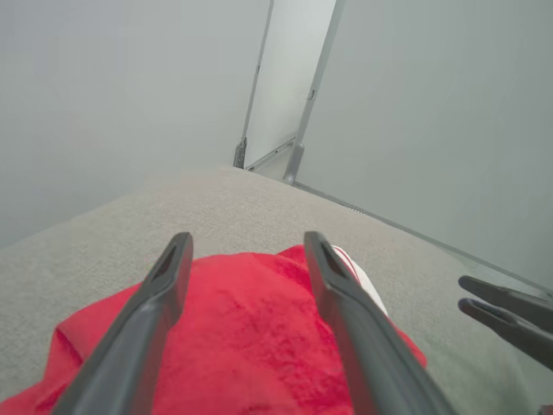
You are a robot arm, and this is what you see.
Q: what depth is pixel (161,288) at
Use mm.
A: 77 mm or so.
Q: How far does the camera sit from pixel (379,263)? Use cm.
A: It's about 37.5 cm away.
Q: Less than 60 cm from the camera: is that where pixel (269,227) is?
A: Yes
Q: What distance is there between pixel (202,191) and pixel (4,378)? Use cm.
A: It comes to 31.3 cm.
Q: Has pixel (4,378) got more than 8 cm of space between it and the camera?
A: Yes
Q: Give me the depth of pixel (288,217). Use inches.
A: 16.7 in.
